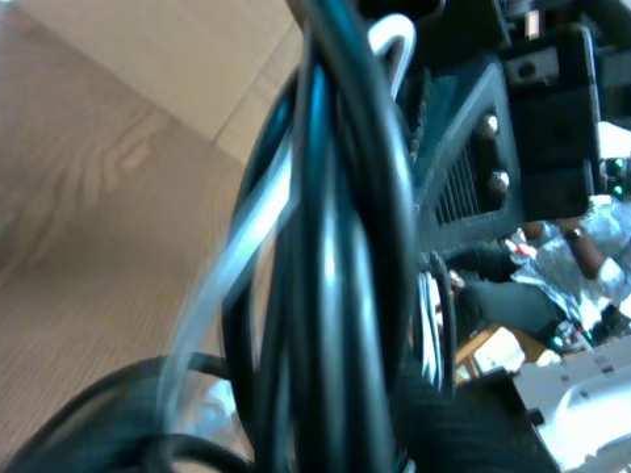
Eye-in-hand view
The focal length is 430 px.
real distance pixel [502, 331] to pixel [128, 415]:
210.1cm
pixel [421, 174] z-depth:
12.6cm
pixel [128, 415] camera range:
6.7cm
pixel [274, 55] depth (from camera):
74.5cm
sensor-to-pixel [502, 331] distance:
194.5cm
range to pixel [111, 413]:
6.7cm
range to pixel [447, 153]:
13.6cm
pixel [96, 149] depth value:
54.5cm
